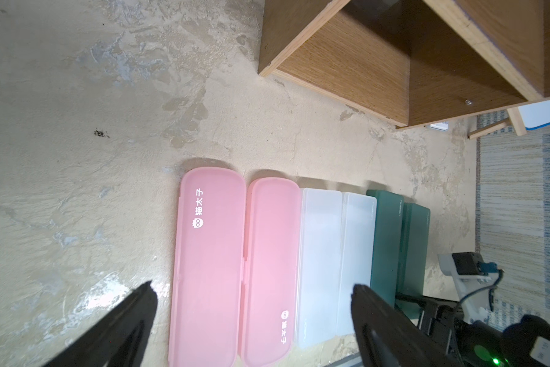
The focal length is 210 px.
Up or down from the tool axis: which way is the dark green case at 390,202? down
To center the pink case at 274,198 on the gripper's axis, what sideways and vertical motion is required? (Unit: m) right by 0.022 m, down by 0.051 m
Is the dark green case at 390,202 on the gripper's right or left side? right
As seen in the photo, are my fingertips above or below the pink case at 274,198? below
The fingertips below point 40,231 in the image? yes
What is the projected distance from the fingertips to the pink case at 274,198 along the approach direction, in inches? 6.4 in
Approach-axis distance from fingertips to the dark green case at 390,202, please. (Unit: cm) 24.5 cm
